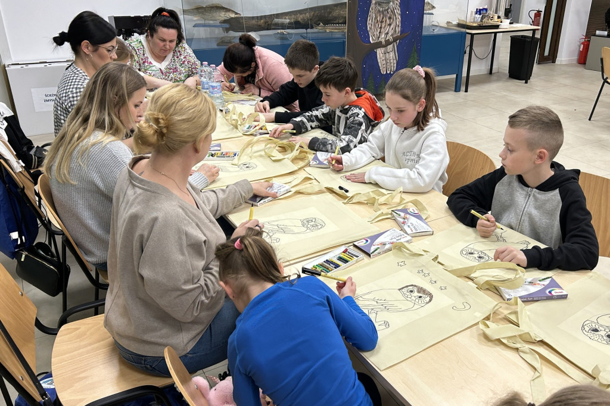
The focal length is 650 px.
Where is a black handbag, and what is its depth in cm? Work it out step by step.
Position in the image: (41, 268)
Opposite edges: (21, 248), (61, 289)
Apparent span = √((61 - 21)² + (289 - 248)²) = 57 px
Physical span ≈ 19.0 cm
Distance = focal length · physical span / apparent span = 650 · 19.0 / 57 = 216.7 cm
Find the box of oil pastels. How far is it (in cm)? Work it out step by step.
Position in the image: (335, 260)
Opposite edges: (304, 267), (362, 254)
Apparent span = √((362 - 304)² + (267 - 254)²) = 59 px
Physical span ≈ 16.5 cm
Distance = focal length · physical span / apparent span = 650 · 16.5 / 59 = 181.8 cm
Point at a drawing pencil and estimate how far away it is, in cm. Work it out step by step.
Position in the image: (320, 274)
Opposite edges: (301, 269), (345, 280)
Apparent span = √((345 - 301)² + (280 - 269)²) = 45 px
Physical span ≈ 12.4 cm
Distance = focal length · physical span / apparent span = 650 · 12.4 / 45 = 179.1 cm
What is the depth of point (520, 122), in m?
1.893
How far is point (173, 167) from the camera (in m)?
1.671
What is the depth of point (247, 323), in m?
1.485
